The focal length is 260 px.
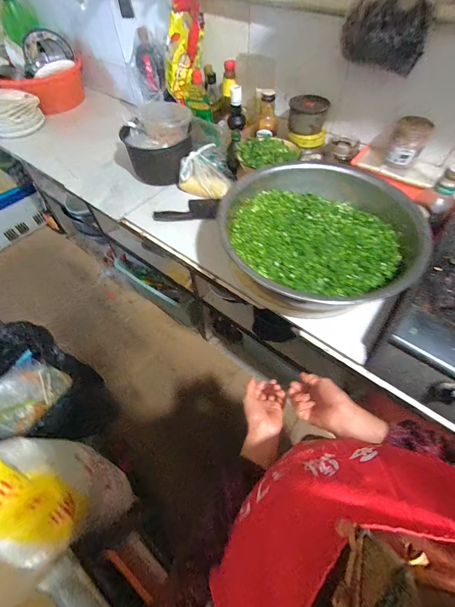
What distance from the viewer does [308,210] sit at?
0.644 m

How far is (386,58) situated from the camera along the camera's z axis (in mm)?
646

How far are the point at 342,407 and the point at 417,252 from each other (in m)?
0.407

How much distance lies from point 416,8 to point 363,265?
1.802 feet

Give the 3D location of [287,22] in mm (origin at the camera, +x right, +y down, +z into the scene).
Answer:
(162, -757, 710)

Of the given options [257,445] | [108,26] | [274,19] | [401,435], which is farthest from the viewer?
[108,26]

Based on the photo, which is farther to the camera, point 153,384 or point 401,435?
point 153,384

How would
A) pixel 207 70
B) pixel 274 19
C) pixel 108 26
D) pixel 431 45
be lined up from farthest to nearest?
pixel 108 26
pixel 207 70
pixel 274 19
pixel 431 45

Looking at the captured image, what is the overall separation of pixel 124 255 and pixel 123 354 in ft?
1.785

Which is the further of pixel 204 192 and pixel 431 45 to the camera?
pixel 204 192

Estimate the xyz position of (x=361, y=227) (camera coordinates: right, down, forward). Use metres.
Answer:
(0.310, -0.175, 0.610)

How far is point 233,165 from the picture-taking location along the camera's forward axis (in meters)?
0.856

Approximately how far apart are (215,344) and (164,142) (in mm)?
938

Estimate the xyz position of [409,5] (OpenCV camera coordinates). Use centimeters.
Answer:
(38.9, -63.9, 56.4)

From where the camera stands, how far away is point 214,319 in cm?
130.5

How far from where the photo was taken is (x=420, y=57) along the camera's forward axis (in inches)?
22.94

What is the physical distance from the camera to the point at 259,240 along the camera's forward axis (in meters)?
0.611

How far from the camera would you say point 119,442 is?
96.5cm

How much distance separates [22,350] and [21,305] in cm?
69.0

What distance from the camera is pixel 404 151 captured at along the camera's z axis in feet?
2.126

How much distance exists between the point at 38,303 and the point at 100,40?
4.300 feet

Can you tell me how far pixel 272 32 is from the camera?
73.9 cm

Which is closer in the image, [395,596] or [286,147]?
[395,596]
